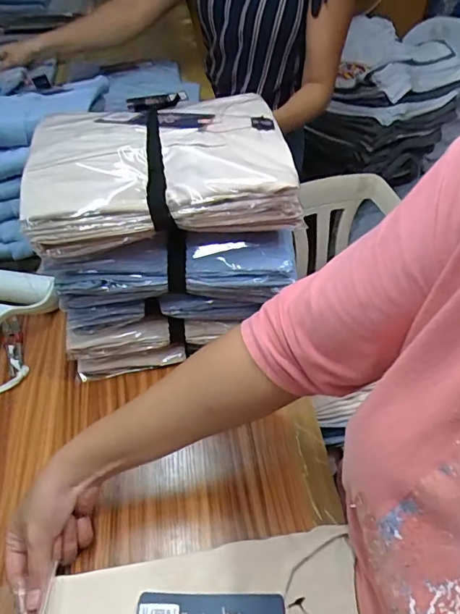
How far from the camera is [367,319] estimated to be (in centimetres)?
30.4

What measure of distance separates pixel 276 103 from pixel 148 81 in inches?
11.04

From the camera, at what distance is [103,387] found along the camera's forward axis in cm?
57.6

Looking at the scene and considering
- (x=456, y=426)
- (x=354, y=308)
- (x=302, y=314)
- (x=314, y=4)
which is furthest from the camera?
(x=314, y=4)

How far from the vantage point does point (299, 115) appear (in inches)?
37.01

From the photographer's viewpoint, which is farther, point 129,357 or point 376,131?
point 376,131

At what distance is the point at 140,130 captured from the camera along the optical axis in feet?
1.577

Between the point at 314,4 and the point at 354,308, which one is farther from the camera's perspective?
the point at 314,4

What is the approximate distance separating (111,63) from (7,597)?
1051 millimetres

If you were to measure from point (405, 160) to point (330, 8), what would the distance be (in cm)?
90.6

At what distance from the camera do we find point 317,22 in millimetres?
900

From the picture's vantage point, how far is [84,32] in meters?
0.935

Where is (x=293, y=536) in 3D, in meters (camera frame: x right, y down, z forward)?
(0.058, 0.211, 0.443)

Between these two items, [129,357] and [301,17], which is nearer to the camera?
[129,357]

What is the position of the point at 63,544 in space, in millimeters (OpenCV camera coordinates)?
(-146, 207, 421)

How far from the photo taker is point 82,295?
0.503 m

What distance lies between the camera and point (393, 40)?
1.844 meters

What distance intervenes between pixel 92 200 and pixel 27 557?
0.313 metres

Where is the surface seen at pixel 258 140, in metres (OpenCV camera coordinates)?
(0.028, -0.165, 0.478)

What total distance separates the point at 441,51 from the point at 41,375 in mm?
1723

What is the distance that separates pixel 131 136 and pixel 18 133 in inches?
9.81

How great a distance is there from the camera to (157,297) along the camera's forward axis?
1.716 feet

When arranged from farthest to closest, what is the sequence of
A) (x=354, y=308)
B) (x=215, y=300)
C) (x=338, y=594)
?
1. (x=215, y=300)
2. (x=338, y=594)
3. (x=354, y=308)
